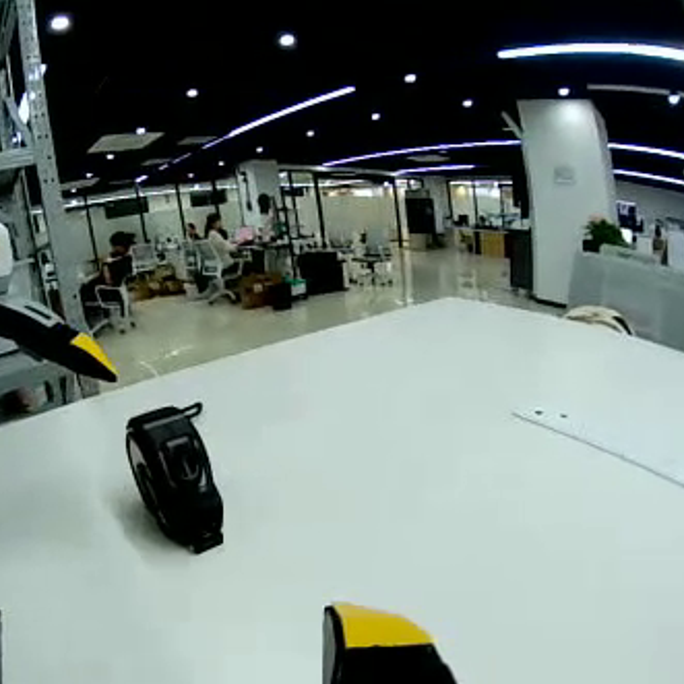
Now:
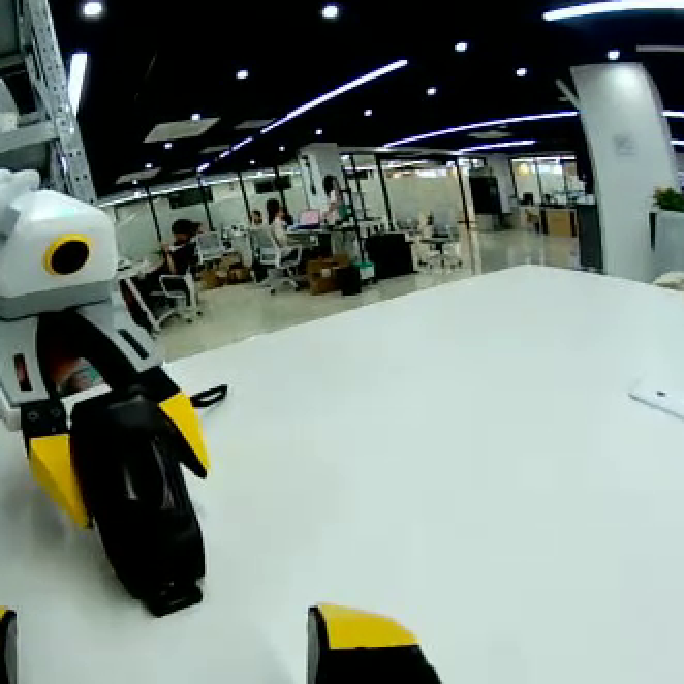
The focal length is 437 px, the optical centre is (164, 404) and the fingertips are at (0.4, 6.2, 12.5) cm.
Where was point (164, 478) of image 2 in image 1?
[200, 470]
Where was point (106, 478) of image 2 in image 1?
[159, 477]
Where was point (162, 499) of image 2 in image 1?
[199, 485]
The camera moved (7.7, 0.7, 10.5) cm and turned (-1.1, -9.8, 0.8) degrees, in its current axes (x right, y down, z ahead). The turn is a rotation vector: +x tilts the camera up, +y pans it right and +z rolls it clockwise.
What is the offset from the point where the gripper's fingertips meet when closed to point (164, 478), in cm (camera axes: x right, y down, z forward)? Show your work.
Match in image 1: (200, 470)
Lens distortion: small
With the camera's turn undone = (200, 470) rotated by (1.1, 9.8, -0.8) degrees = (278, 462)
Disparity in x = 278 - 164 = 114 px
Pixels from centre = 278 - 164 = 114 px
Depth = (focal length * move right - pixels from centre * move ahead) / disparity = (437 * 7.7 - 114 * 10.5) / 114 = (3364.9 - 1197) / 114 = 2167.9 / 114 = 19.0 cm
Right of the camera = (x - centre x) * depth / focal length = (164 - 164) * 19.0 / 437 = 0.0 cm
Down from the camera = (y - centre y) * depth / focal length = (478 - 404) * 19.0 / 437 = 3.2 cm
From the fingertips = (right, down, depth) - fingertips = (0.0, 3.2, 19.0) - (0.4, 6.2, 12.5) = (-0.4, -3.0, 6.5) cm
Between the fingers? no
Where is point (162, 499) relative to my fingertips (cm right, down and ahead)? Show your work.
Match in image 1: (199, 485)
Lens distortion: small
With the camera's turn undone = (199, 485) rotated by (1.1, 9.8, -0.8) degrees = (277, 478)
Disparity in x = 277 - 162 = 115 px
Pixels from centre = 277 - 164 = 113 px
Depth = (focal length * move right - pixels from centre * move ahead) / disparity = (437 * 7.7 - 113 * 10.5) / 115 = (3364.9 - 1186.5) / 115 = 2178.4 / 115 = 18.9 cm
Right of the camera = (x - centre x) * depth / focal length = (162 - 164) * 18.9 / 437 = -0.1 cm
Down from the camera = (y - centre y) * depth / focal length = (499 - 404) * 18.9 / 437 = 4.1 cm
From the fingertips = (right, down, depth) - fingertips = (-0.1, 4.1, 18.9) - (0.4, 6.2, 12.5) = (-0.5, -2.1, 6.4) cm
Between the fingers? no
